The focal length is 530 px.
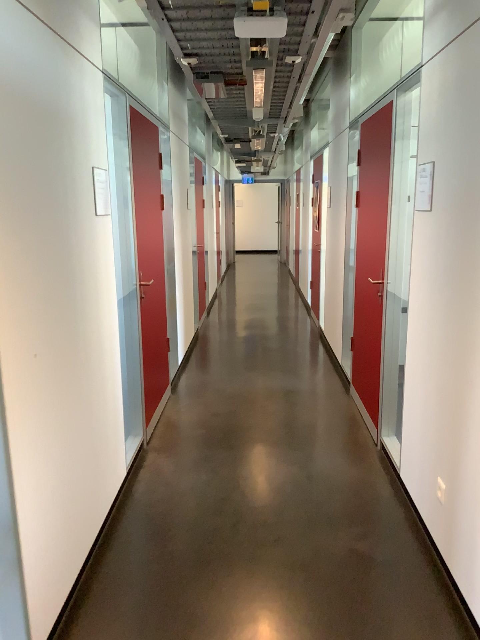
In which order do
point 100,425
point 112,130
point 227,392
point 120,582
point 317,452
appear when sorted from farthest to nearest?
point 227,392 → point 317,452 → point 112,130 → point 100,425 → point 120,582

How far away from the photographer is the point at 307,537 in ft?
8.16

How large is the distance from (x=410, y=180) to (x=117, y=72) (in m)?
2.48

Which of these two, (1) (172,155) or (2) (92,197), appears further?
(1) (172,155)

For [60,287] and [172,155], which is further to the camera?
[172,155]

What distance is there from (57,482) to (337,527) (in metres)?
1.36

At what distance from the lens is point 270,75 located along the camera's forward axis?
3.29m

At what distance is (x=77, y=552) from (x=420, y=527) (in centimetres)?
156

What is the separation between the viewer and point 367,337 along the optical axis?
3885 mm

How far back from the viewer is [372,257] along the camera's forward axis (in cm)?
374

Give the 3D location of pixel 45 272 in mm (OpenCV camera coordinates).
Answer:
(-658, -137, 1812)

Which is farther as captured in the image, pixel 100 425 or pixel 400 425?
pixel 400 425

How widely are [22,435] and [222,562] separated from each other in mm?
1153

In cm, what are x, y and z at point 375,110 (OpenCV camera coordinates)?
(89, -132, 348)

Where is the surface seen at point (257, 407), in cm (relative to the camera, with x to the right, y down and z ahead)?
(14, 73, 410)

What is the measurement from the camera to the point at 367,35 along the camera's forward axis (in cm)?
462

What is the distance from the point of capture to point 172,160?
4762 millimetres

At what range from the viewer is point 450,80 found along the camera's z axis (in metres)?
2.06

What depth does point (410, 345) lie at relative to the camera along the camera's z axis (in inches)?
94.6

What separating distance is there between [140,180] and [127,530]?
2.09m

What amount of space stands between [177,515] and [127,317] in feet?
3.82

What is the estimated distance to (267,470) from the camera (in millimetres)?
3129

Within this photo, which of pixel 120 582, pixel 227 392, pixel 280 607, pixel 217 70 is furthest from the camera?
pixel 227 392
